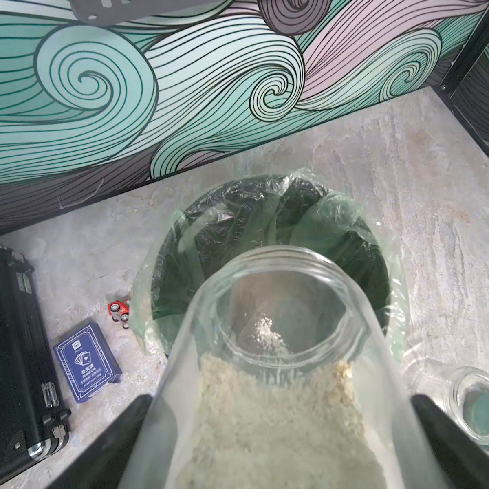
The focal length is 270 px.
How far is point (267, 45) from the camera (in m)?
0.438
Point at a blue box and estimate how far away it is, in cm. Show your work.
Location: (89, 365)
Endpoints: (72, 332), (99, 388)
Size in the image = sqrt((99 - 72)^2 + (388 - 332)^2) = 62 px
Physical size ≈ 9.1 cm
Distance from the camera = focal length * physical size / size in the image = 270 * 9.1 / 62 = 39.6 cm
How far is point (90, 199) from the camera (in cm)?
52.5
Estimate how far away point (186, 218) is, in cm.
24.3
